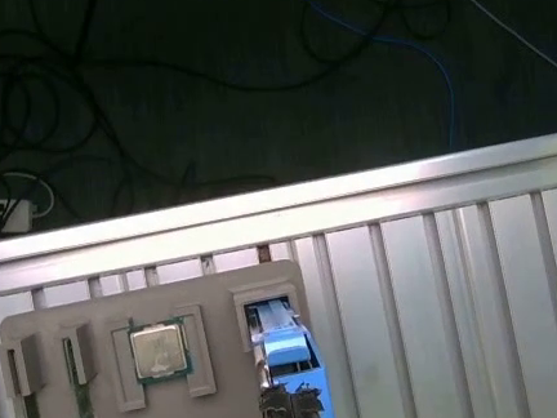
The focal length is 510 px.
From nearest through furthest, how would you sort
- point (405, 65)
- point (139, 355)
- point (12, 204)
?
point (139, 355)
point (12, 204)
point (405, 65)

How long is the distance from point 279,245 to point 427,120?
0.967m

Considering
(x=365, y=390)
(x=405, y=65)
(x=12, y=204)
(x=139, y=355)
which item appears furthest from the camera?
(x=405, y=65)

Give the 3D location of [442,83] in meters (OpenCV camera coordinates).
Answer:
(0.389, -0.298, 1.235)

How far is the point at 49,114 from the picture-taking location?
45.37 inches

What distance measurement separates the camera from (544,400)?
1.209 feet

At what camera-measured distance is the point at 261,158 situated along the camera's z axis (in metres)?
1.186

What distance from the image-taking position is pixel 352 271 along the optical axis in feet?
1.184

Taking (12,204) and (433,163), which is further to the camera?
(12,204)

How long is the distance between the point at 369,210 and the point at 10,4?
3.775 ft

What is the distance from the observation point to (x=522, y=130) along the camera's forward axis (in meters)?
1.249

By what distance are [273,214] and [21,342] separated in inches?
7.29

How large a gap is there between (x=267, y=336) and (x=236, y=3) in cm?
112.1

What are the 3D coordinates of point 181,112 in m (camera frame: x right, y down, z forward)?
(-0.227, -0.223, 1.175)

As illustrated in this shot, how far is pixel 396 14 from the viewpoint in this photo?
1.231m

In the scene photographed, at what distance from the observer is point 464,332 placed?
1.201 ft

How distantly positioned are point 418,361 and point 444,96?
39.12 inches

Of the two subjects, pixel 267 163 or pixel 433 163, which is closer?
pixel 433 163

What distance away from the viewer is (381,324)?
36.1 cm

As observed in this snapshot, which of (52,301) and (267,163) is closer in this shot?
(52,301)

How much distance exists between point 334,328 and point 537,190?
176 millimetres

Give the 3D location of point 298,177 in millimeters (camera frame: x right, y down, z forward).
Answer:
(45, -73, 1192)

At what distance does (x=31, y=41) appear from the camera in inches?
45.41
